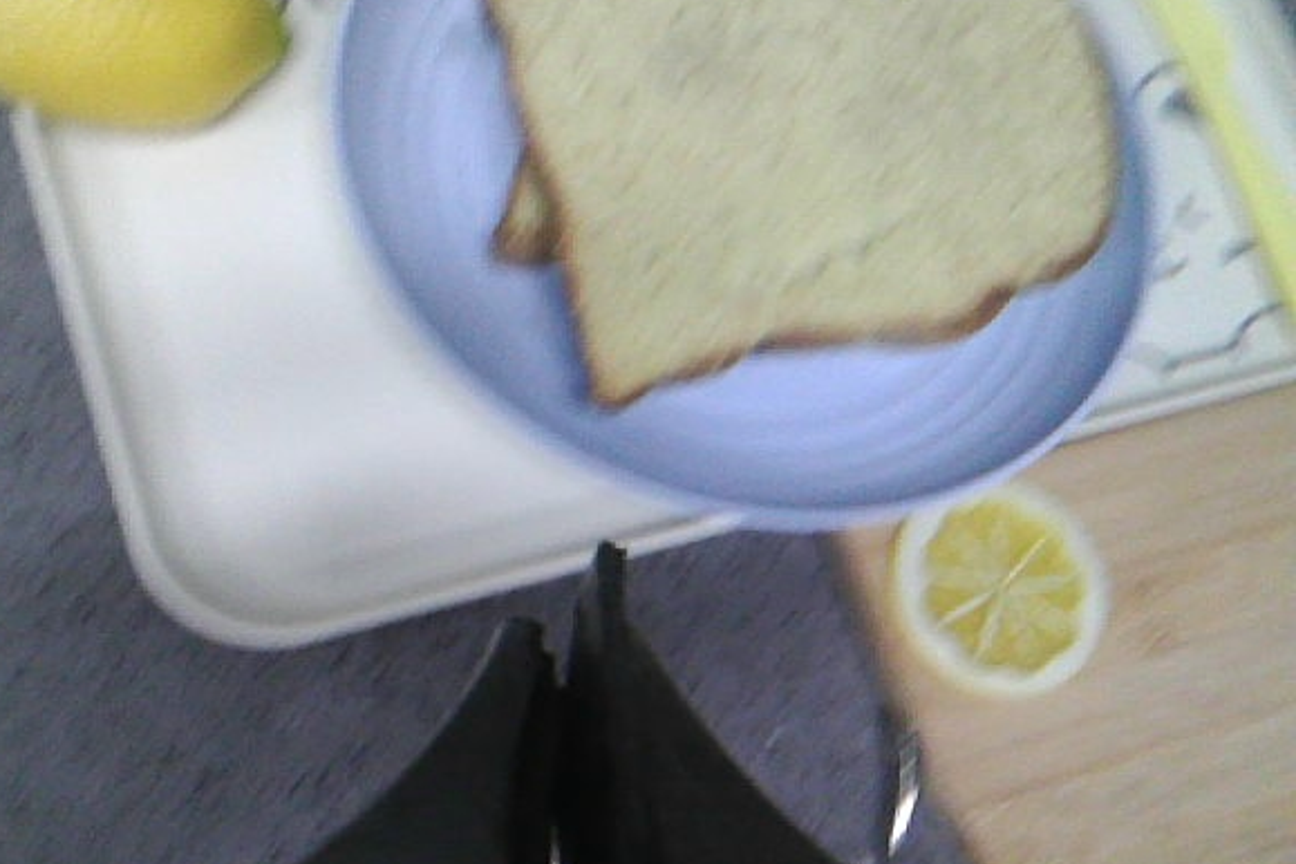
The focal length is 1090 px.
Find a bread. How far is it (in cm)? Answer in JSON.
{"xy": [786, 155], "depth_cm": 26.2}
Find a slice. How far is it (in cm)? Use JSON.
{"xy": [999, 587], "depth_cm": 28.3}
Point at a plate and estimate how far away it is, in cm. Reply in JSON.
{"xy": [836, 437], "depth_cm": 29.4}
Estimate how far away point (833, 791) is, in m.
0.28
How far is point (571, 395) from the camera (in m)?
0.28
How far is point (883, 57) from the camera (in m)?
0.26
